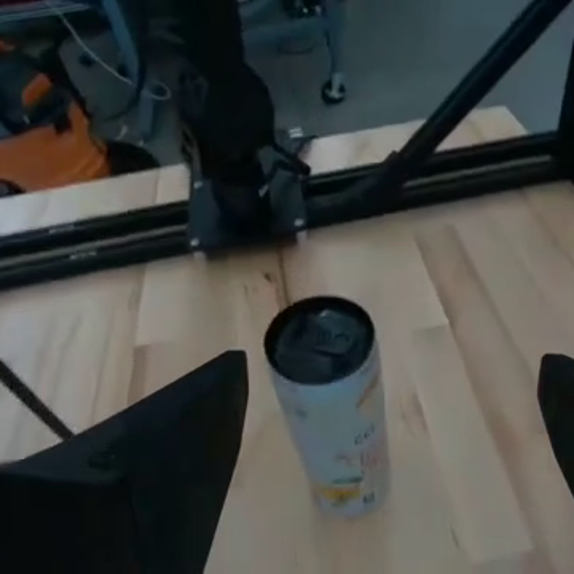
As seen in the photo, which lies farther from the camera: the can or the counter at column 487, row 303?
=> The counter
width of the can?
=> 0.051 metres
